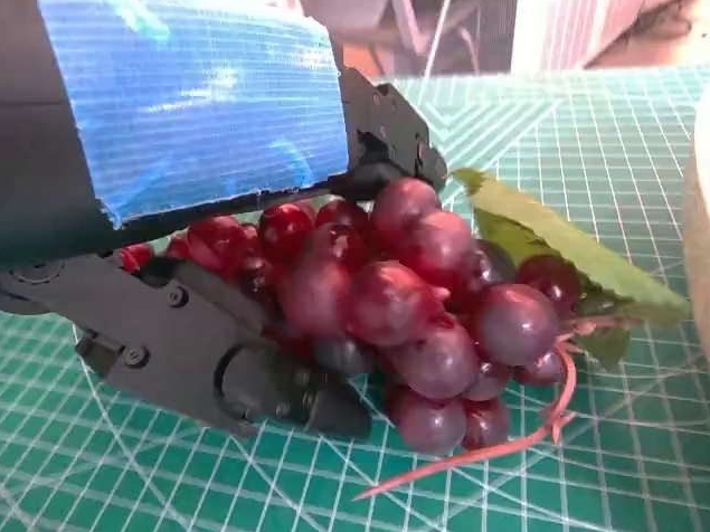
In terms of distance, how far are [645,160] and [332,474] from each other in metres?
0.199

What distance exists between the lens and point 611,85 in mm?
267

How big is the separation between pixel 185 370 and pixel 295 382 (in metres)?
0.023

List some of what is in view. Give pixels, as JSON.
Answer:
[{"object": "green leaf", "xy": [549, 249]}]

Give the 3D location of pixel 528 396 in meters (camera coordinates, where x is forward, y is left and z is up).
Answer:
(0.129, -0.051, -0.039)

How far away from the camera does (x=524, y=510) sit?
0.353 ft

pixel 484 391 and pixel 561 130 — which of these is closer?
pixel 484 391

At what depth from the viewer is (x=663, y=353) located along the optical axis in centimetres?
13.3

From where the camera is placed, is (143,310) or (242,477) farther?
(242,477)

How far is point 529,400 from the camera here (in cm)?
12.8

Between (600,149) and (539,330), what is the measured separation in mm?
167

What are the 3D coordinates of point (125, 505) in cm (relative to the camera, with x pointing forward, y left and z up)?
(12.3, 6.5, -6.8)

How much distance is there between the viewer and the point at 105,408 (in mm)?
148

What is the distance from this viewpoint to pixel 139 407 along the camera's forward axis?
147 mm

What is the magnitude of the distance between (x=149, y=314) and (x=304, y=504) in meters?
0.072

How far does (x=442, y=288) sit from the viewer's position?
0.309 feet

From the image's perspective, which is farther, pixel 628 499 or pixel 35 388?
pixel 35 388

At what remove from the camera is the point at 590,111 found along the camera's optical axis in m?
0.247
